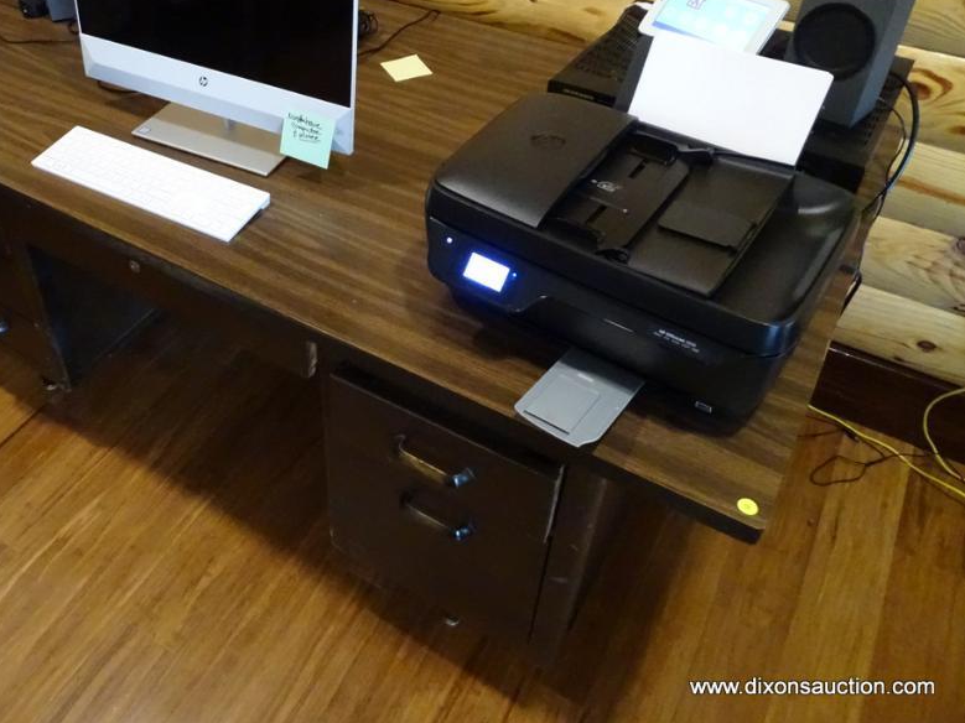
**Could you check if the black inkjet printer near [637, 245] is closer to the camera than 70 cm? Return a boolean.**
false

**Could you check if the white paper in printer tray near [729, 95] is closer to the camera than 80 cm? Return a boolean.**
false

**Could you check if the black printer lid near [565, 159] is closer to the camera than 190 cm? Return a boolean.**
true

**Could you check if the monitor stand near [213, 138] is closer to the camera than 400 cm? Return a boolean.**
true

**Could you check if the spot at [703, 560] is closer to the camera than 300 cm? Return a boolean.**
true

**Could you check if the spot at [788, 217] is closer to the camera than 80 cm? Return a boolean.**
false

